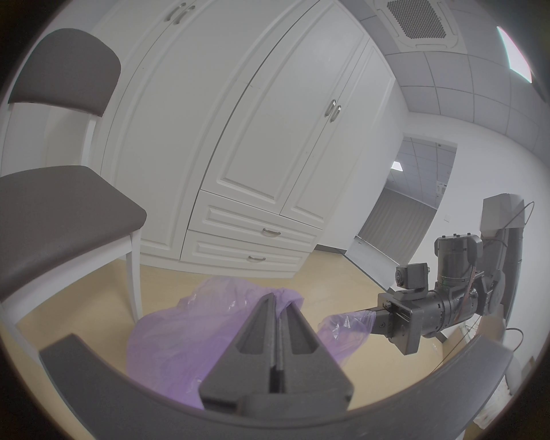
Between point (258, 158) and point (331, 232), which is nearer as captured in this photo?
point (258, 158)

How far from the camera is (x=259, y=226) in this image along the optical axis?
2.396ft

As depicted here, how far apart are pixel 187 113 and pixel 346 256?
9.361ft

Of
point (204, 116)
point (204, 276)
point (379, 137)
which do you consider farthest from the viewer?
point (379, 137)

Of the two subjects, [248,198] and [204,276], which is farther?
[204,276]

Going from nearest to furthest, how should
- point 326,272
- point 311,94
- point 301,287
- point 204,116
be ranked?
point 204,116
point 311,94
point 301,287
point 326,272

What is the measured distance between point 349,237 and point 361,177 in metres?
1.045

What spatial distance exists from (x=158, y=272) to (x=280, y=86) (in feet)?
3.207

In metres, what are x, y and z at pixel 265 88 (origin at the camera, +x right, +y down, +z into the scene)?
(-0.036, -0.508, 0.452)

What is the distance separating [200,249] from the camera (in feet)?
2.127

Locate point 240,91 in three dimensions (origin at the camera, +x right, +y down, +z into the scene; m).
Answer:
(-0.124, -0.468, 0.425)

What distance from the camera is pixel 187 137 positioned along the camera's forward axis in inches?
16.85

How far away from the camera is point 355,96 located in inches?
24.10

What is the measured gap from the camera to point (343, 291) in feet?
4.103

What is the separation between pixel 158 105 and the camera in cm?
33.2

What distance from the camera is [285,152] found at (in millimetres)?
617

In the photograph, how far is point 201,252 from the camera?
65.8 centimetres

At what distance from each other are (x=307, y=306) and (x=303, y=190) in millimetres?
722

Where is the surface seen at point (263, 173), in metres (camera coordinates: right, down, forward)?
(-0.049, -0.203, 0.621)

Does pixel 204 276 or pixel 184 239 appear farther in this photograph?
pixel 204 276

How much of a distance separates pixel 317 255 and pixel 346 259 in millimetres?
768

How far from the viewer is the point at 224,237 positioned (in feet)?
2.217

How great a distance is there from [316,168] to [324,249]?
5.376 feet
